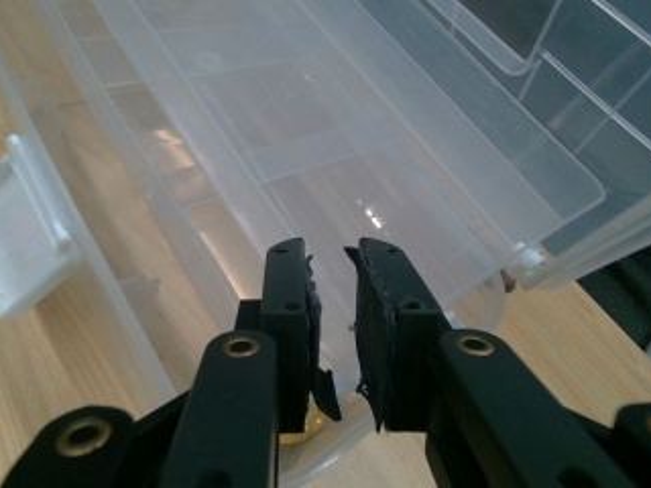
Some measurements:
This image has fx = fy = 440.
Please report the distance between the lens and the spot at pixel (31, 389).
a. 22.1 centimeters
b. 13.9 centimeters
a
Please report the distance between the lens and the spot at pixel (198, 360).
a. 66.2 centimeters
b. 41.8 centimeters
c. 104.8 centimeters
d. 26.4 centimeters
d
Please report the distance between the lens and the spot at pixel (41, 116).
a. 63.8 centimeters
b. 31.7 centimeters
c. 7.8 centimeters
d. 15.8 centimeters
b
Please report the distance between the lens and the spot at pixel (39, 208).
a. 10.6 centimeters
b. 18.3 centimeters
b
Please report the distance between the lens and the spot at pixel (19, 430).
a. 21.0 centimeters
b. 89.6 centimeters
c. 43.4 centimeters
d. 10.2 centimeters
a
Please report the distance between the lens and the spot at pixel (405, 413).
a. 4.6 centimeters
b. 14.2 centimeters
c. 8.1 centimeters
c
